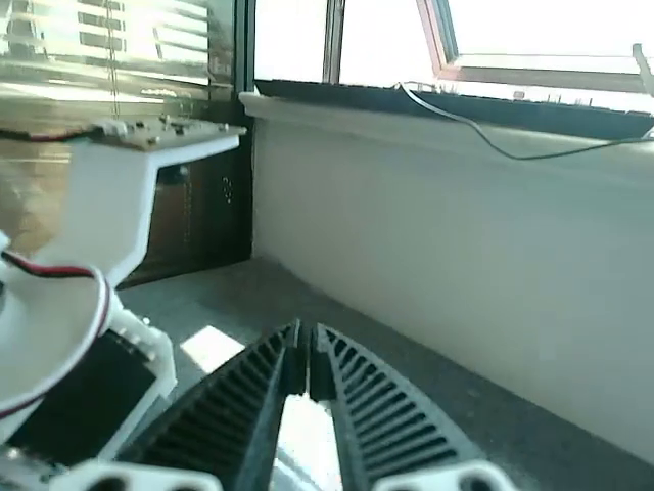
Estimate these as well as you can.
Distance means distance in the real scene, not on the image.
- What's the distance between pixel (190,427) and pixel (114,88)?
- 63.6 centimetres
- Need depth of pixel (528,326) from the camera.
- 45.8 centimetres
- Estimate how far from the lens pixel (505,21) is.
- 87.6 centimetres
- For pixel (190,427) and pixel (578,437), which is farther from the camera?
- pixel (578,437)
